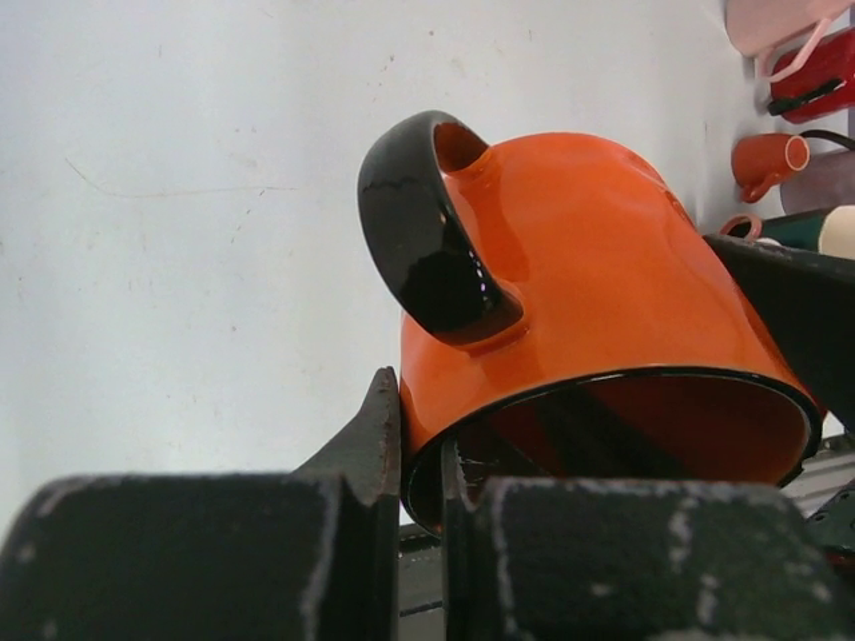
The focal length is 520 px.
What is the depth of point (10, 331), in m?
0.375
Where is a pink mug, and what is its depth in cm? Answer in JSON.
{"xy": [762, 26], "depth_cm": 56.6}
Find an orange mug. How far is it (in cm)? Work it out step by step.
Pixel: (764, 159)
Edge pixels: (750, 136), (781, 181)
Span in the image = √((781 − 750)² + (181 − 136)²) = 55 px
True span ≈ 6.4 cm
Depth = focal length × true span ÷ span in the image = 520 × 6.4 ÷ 55 = 60.5 cm
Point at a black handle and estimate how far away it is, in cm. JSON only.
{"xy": [429, 263], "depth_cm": 9.0}
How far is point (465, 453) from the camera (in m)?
0.089
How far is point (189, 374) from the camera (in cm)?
41.8
